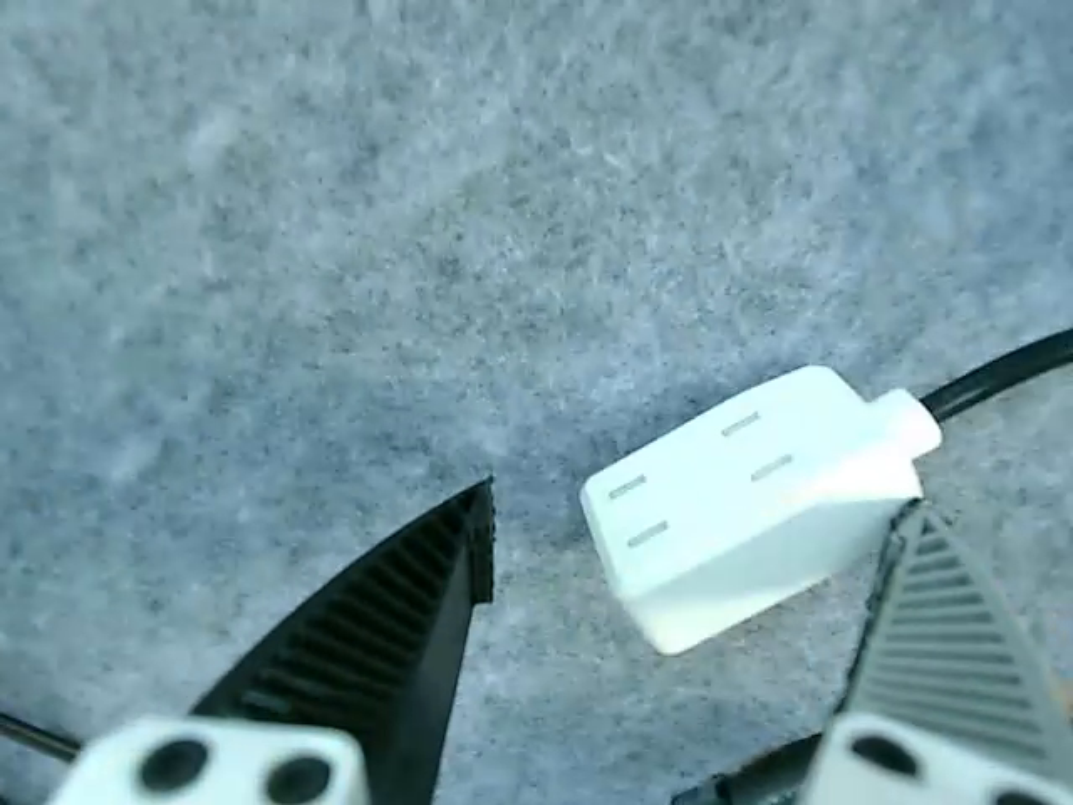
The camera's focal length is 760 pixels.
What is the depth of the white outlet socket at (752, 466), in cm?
12.7
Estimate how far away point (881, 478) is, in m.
0.118
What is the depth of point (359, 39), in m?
0.119
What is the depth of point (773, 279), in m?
0.129
